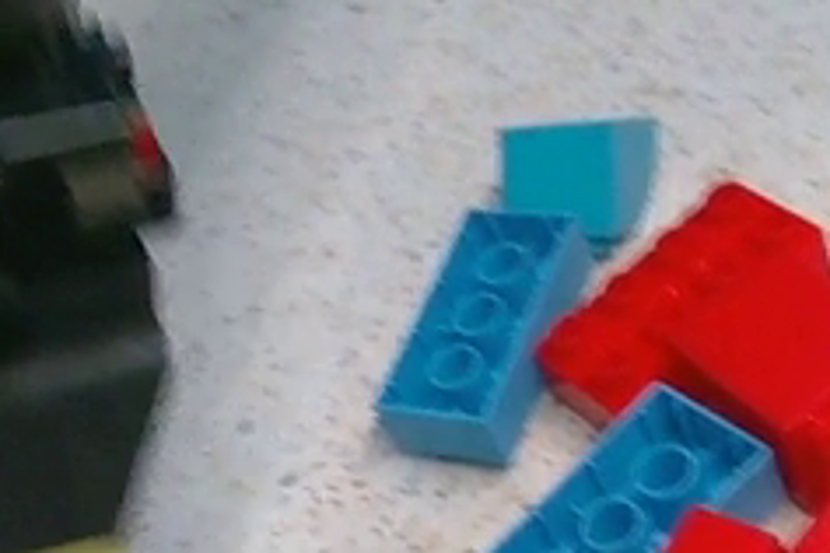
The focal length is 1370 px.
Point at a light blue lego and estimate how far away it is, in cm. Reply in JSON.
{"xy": [464, 386], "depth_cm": 32.5}
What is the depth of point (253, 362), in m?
0.397
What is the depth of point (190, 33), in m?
0.514
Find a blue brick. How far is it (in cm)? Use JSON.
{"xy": [579, 169], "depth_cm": 34.3}
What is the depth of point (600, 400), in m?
0.309
